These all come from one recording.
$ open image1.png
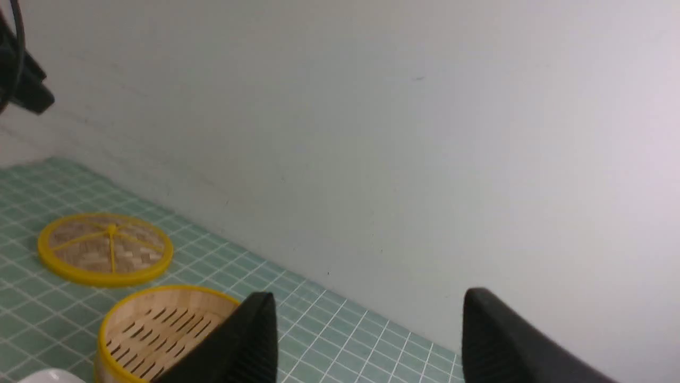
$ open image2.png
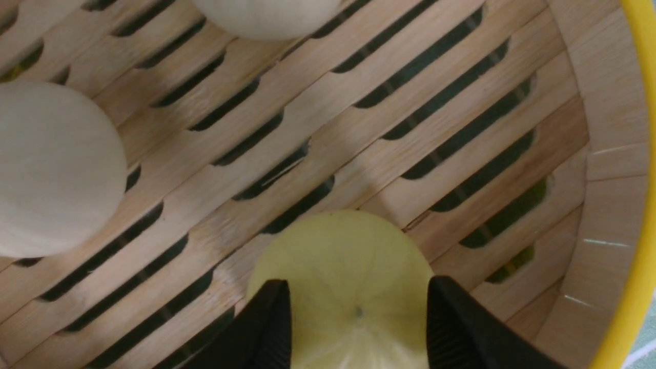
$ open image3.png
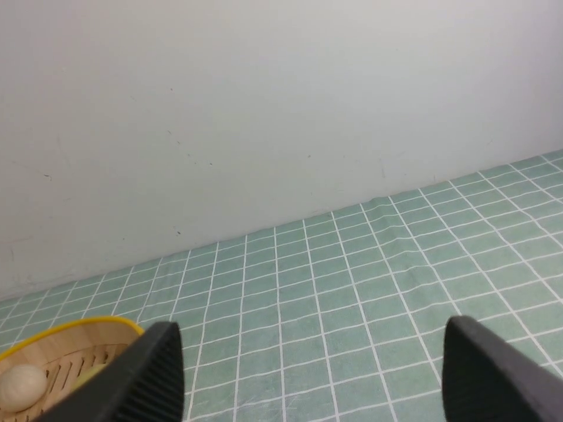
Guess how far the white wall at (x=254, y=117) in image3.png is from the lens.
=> 79.5cm.
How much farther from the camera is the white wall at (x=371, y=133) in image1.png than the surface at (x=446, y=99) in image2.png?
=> 73.1cm.
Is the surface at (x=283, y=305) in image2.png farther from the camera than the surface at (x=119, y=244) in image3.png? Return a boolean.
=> False
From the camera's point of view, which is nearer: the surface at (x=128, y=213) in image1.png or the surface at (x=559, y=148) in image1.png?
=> The surface at (x=559, y=148) in image1.png.
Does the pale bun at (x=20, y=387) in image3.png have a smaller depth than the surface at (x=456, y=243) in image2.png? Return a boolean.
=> False
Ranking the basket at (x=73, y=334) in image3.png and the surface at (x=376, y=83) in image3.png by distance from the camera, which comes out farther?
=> The surface at (x=376, y=83) in image3.png.
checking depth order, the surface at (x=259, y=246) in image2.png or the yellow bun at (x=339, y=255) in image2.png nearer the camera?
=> The yellow bun at (x=339, y=255) in image2.png.
